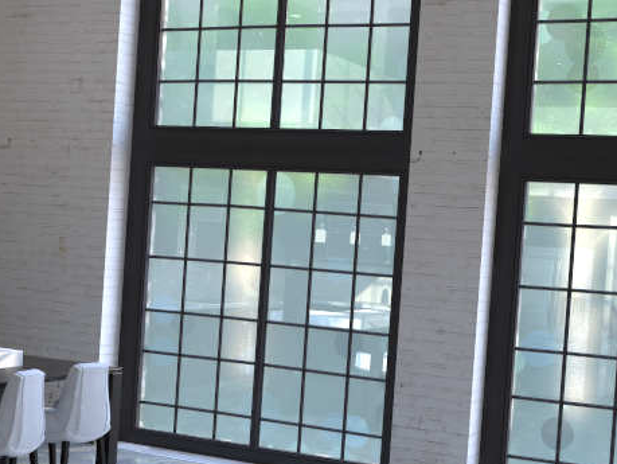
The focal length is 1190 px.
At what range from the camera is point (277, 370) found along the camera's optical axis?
8898 millimetres

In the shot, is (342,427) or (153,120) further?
(153,120)

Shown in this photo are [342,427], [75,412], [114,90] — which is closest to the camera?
[75,412]

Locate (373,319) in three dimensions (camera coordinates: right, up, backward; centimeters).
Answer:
(46, -63, -857)

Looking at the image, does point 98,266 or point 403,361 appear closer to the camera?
point 403,361

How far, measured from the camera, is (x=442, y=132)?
8.04 m

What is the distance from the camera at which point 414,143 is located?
8126 millimetres

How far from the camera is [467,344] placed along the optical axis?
792cm

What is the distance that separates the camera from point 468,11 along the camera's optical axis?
799 centimetres

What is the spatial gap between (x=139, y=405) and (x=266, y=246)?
5.58 feet

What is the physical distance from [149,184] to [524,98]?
306 cm

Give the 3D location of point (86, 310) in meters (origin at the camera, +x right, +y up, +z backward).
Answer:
(-1.74, -0.61, -9.30)

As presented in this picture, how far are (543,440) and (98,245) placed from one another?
12.1ft

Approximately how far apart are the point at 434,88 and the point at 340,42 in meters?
1.00

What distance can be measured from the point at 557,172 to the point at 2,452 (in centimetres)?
405

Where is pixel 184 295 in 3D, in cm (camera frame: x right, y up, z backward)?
(-96, -49, -927)

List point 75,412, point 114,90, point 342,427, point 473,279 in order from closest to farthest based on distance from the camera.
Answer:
point 75,412, point 473,279, point 342,427, point 114,90

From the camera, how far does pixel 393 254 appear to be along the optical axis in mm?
8516

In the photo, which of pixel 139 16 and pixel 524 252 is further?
pixel 139 16

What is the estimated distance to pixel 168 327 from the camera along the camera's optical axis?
934 centimetres

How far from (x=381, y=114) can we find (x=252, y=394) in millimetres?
2312

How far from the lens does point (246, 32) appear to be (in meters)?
9.10

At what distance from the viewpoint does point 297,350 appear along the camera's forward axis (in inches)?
348
